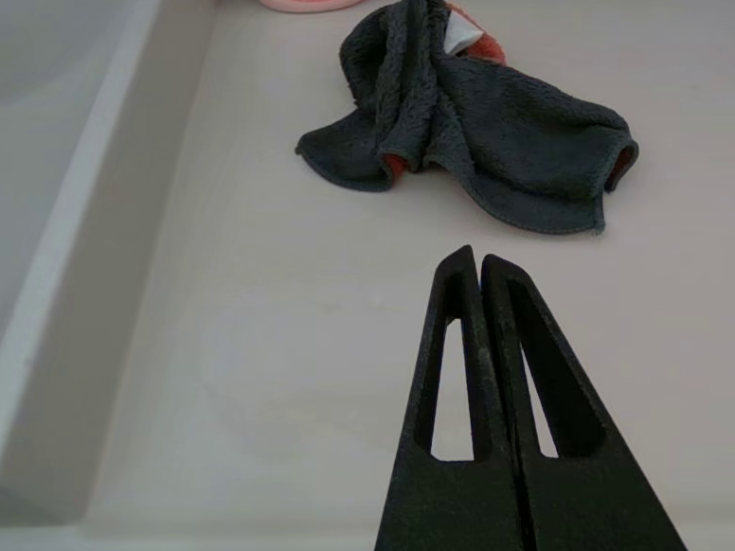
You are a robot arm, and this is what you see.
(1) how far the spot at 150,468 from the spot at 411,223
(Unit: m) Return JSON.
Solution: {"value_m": 0.169}
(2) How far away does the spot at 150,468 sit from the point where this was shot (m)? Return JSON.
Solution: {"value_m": 0.272}
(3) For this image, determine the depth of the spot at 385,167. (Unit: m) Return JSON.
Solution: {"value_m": 0.323}
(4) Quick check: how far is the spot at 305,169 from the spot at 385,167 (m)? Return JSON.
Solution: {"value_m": 0.053}
